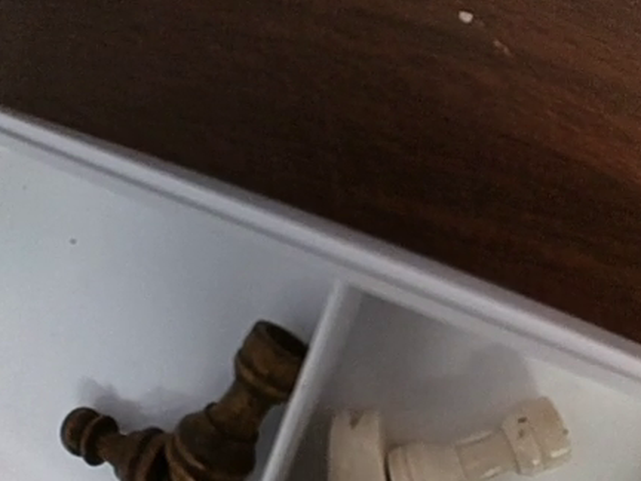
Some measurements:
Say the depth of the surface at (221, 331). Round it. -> 4 in
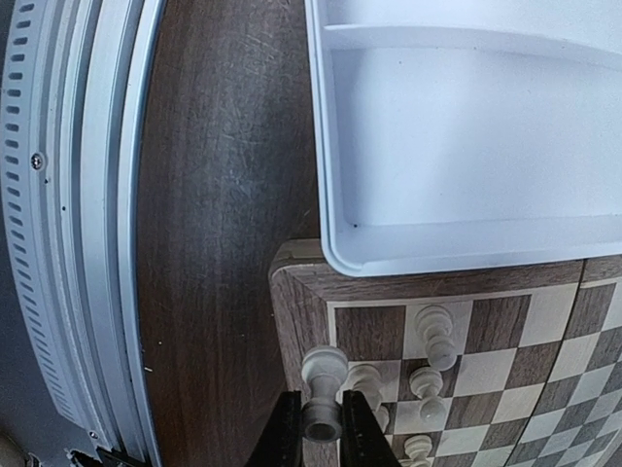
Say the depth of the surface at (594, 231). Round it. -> 4 in
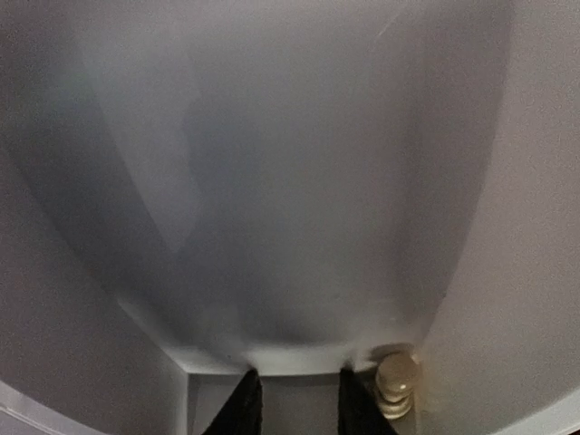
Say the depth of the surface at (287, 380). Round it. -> 4 in
